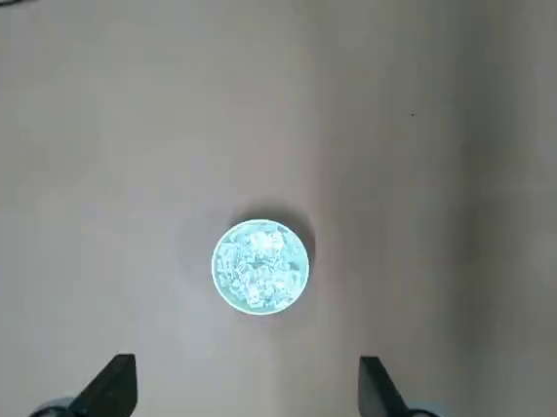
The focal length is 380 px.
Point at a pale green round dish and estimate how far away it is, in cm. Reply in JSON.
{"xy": [260, 260], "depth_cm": 53.7}
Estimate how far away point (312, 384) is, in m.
0.600
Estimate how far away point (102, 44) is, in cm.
53.8
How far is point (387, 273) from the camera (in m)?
0.578
